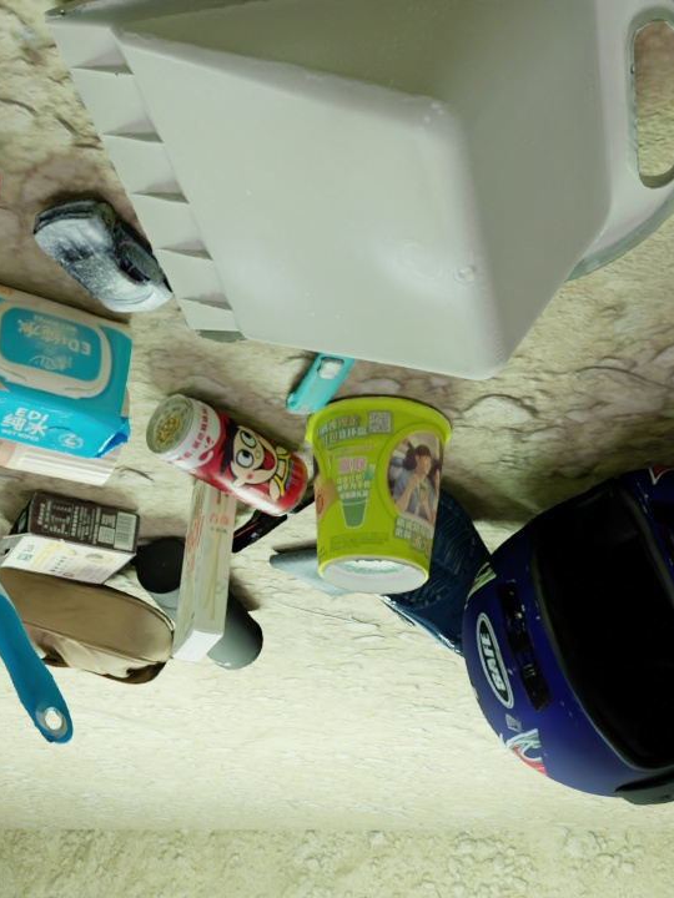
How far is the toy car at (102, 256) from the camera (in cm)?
68.7
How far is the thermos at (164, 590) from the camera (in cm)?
122.0
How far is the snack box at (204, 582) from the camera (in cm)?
94.6
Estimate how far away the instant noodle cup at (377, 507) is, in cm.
85.6
